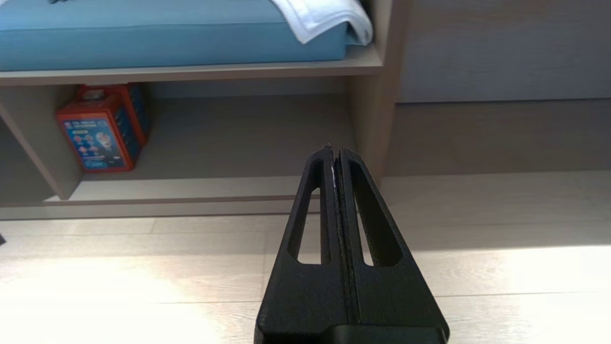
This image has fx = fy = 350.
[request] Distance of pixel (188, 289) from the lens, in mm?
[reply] 808mm
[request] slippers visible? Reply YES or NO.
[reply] NO
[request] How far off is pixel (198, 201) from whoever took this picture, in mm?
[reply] 918mm
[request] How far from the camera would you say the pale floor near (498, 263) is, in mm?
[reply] 845mm
